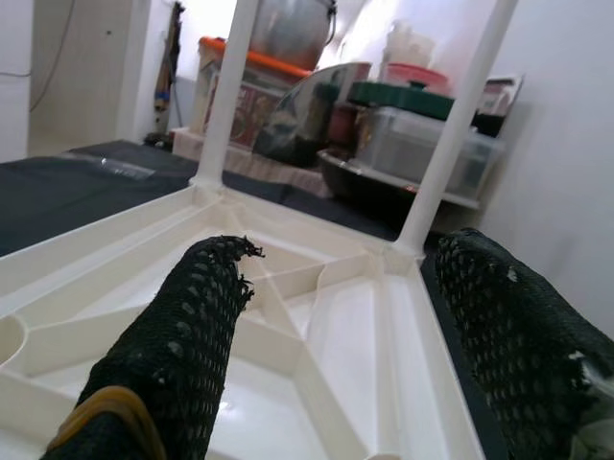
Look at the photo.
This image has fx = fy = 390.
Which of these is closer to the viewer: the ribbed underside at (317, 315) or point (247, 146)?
the ribbed underside at (317, 315)
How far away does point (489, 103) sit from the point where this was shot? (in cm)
approximately 86.5 cm
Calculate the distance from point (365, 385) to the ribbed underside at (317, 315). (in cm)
approximately 8.6 cm
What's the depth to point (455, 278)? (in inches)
approximately 3.5 in
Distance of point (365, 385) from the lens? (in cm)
approximately 29.6 cm
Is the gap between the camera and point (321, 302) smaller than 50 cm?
yes
